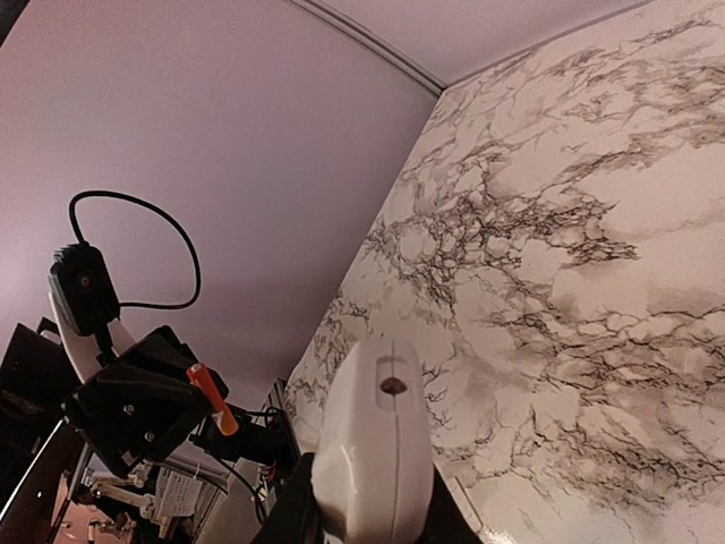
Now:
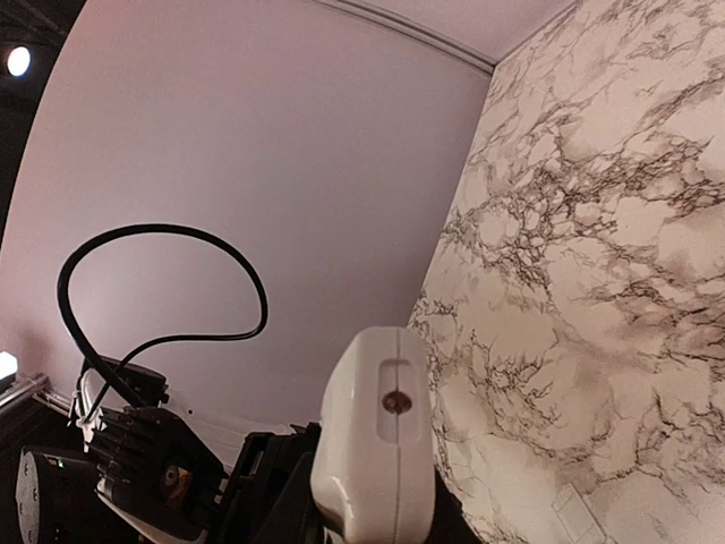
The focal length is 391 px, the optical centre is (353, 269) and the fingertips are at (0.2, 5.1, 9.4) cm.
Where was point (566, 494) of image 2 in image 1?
[451, 486]
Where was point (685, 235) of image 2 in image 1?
[577, 281]
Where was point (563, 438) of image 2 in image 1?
[451, 438]
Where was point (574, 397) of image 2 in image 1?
[464, 404]
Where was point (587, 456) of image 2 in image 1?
[470, 455]
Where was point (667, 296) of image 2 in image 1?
[553, 330]
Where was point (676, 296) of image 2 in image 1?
[560, 331]
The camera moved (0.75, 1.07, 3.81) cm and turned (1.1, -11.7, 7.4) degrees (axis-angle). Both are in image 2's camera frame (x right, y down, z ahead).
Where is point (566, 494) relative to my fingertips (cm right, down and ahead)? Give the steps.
In image 1: (451, 486)
Lens distortion: too large to triangulate
Depth by eye ~ 21.3 cm
Right of the camera ~ 14.9 cm
Down from the camera ~ 15.7 cm
Offset = (right, down, depth) - fingertips = (14.9, 15.7, 21.3) - (0.2, 5.1, 9.4) = (14.7, 10.6, 11.9) cm
Between the fingers? no
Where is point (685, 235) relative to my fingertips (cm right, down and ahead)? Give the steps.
In image 1: (577, 281)
Lens distortion: too large to triangulate
Depth by eye ~ 19.0 cm
Right of the camera ~ 21.7 cm
Down from the camera ~ -2.2 cm
Offset = (right, down, depth) - fingertips = (21.7, -2.2, 19.0) - (0.2, 5.1, 9.4) = (21.5, -7.3, 9.6) cm
Between the fingers? no
